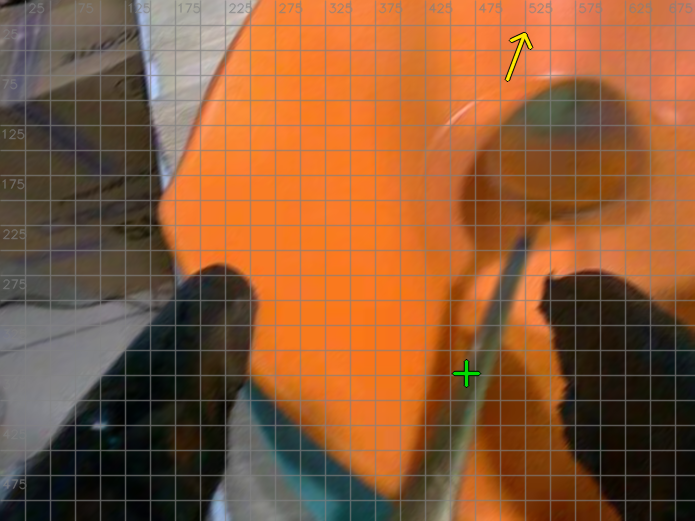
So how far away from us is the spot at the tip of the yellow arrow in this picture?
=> About 16.3 centimeters from the camera.
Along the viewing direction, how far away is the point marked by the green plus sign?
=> The depth is 10.7 centimeters.
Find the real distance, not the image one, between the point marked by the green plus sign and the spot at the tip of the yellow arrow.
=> About 11.7 centimeters.
